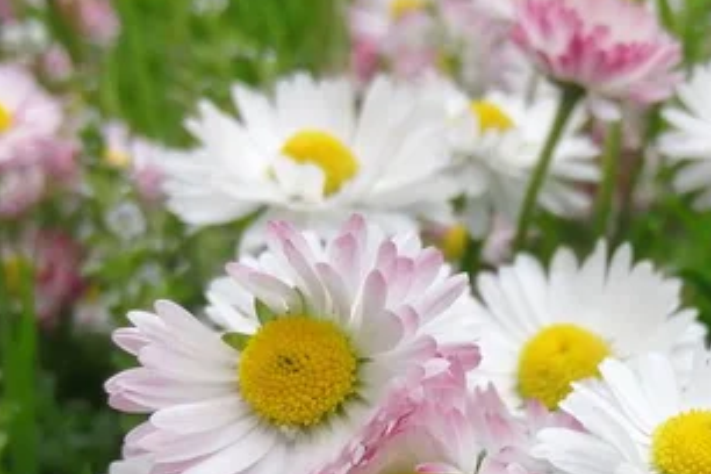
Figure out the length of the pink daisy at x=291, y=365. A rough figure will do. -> roughly 2 cm
